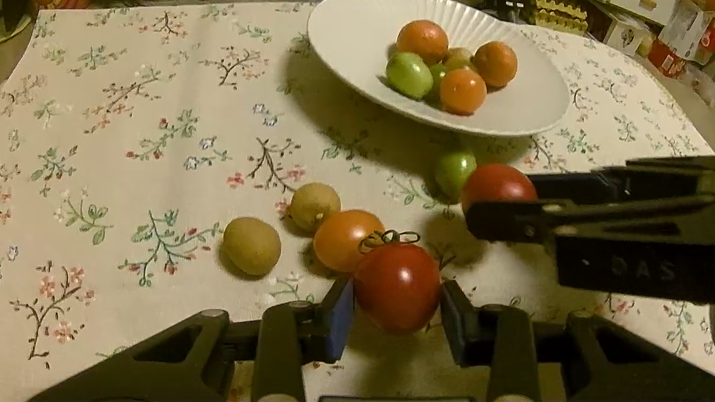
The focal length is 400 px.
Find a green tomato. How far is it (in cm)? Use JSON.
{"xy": [409, 77], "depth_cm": 26.2}
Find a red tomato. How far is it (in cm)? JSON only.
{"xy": [398, 280], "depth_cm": 14.3}
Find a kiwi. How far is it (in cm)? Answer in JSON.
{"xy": [314, 200], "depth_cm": 19.5}
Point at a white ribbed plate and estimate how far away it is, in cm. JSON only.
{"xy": [353, 28], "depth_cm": 30.4}
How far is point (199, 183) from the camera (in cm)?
20.6
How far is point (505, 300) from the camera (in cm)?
20.4
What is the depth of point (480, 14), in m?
0.359
